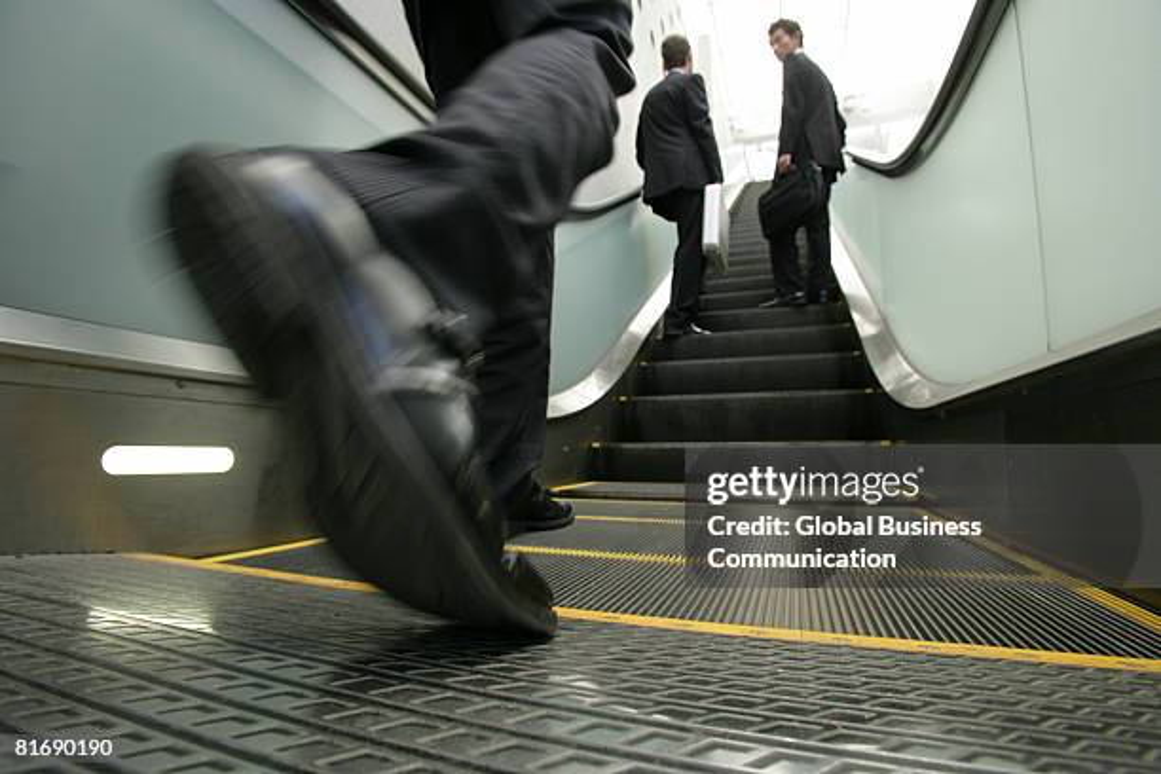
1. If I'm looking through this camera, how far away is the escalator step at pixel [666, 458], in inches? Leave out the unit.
122
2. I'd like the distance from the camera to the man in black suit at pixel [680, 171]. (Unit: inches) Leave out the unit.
160
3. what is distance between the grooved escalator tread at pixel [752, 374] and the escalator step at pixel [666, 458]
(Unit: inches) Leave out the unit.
25
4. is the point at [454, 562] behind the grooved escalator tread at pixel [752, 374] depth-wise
no
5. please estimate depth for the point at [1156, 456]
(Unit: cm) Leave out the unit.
128
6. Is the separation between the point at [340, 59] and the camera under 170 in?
yes
